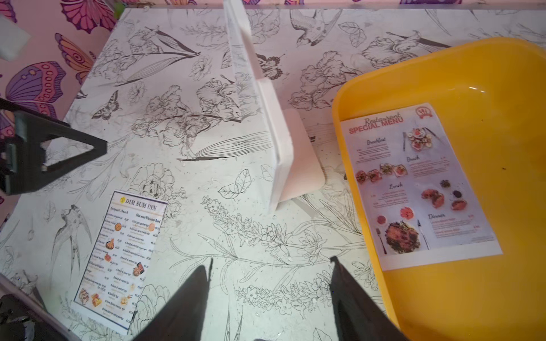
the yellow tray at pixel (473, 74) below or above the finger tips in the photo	Above
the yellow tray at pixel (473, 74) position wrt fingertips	Right 11.7 inches / up 3.0 inches / forward 9.7 inches
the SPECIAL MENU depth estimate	10.9 inches
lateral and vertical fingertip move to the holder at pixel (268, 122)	Left 0.0 inches / up 2.2 inches
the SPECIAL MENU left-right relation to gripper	Right
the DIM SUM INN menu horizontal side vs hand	Left
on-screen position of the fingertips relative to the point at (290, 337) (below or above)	Above
